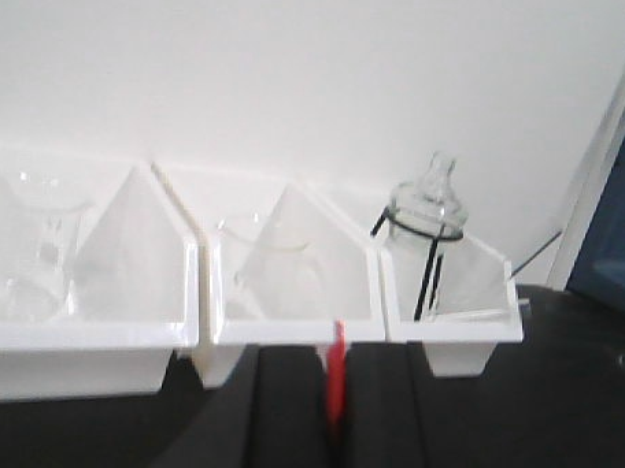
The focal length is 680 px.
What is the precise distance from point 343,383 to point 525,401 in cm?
58.8

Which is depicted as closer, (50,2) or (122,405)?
(122,405)

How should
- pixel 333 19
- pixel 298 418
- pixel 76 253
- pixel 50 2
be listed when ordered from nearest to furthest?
pixel 298 418 < pixel 50 2 < pixel 76 253 < pixel 333 19

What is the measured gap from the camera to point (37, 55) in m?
0.572

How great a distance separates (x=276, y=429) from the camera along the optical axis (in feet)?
0.304

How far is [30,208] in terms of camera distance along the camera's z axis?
577 millimetres

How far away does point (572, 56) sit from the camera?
0.825 metres

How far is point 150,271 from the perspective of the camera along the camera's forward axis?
53.4 centimetres

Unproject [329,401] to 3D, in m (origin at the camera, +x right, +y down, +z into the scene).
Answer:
(0.002, 0.024, 0.099)

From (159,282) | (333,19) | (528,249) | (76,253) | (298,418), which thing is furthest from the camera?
(528,249)

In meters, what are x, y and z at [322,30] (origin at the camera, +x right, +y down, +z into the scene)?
(0.010, -0.203, 0.672)

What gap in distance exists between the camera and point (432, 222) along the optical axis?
2.013 feet

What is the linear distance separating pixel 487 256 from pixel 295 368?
23.09 inches

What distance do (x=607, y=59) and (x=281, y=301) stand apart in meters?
0.546

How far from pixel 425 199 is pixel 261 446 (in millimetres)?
544

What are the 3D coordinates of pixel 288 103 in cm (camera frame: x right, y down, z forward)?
(-2.4, -13.4, 68.8)

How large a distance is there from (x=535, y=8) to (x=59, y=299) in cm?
59.7

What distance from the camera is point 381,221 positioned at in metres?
0.649

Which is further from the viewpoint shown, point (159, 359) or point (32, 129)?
point (32, 129)

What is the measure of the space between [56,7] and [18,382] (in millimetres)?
305

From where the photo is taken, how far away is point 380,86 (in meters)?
0.727

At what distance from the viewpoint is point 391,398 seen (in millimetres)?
95

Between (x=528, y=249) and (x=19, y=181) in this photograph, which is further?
(x=528, y=249)
